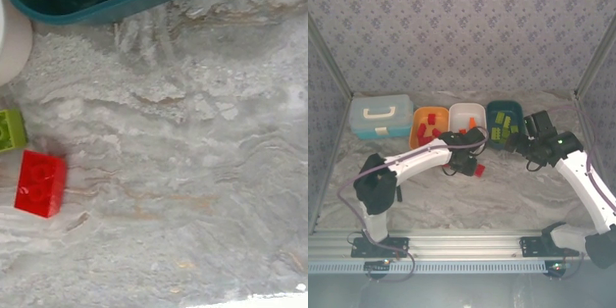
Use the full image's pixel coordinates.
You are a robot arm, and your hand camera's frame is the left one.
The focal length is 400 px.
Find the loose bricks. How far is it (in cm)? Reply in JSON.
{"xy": [42, 181], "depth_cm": 30.9}
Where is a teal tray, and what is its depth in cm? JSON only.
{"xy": [105, 9], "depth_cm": 24.8}
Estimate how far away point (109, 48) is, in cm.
31.4
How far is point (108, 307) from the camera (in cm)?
31.5
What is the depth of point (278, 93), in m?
0.276
